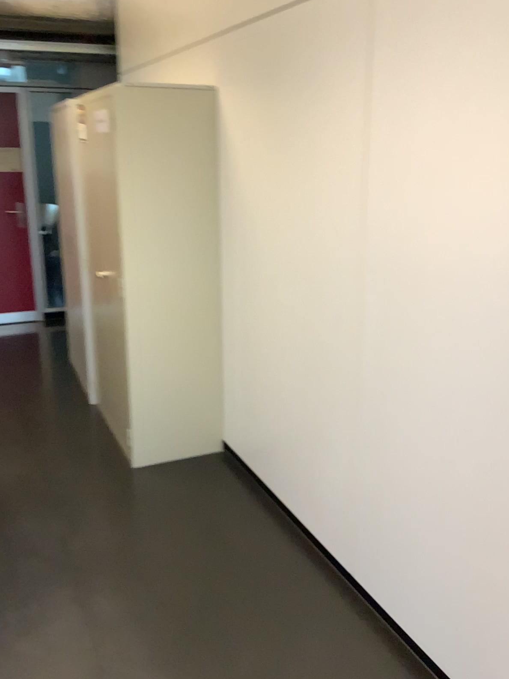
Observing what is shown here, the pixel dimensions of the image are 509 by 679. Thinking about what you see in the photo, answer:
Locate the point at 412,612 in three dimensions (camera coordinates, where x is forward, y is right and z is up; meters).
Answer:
(2.20, 0.50, -0.87)

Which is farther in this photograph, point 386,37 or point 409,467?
point 409,467

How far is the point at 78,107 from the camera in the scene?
359 centimetres

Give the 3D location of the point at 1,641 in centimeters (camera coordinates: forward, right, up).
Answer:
(234, -84, -100)

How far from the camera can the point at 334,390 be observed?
2480 mm

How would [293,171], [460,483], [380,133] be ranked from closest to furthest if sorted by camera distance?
[460,483] < [380,133] < [293,171]

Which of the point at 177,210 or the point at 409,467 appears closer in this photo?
the point at 409,467

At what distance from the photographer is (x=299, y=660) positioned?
2.24m

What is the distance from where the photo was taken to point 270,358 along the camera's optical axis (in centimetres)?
295

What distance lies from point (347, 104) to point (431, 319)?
29.9 inches

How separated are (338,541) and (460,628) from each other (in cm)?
66

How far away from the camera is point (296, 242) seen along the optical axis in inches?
102

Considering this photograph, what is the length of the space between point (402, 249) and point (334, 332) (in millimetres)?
512

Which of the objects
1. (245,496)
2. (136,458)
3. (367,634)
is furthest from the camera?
(136,458)

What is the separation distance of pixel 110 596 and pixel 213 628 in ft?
1.39

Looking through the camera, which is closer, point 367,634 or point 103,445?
point 367,634

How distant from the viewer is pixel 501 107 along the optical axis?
1567mm

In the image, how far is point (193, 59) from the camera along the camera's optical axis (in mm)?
3347

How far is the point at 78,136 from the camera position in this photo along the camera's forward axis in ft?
12.0

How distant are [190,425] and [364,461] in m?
1.57

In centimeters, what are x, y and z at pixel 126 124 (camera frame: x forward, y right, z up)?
(321, -60, 101)

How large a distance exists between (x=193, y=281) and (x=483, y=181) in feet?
6.79

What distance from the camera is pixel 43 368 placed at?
499cm
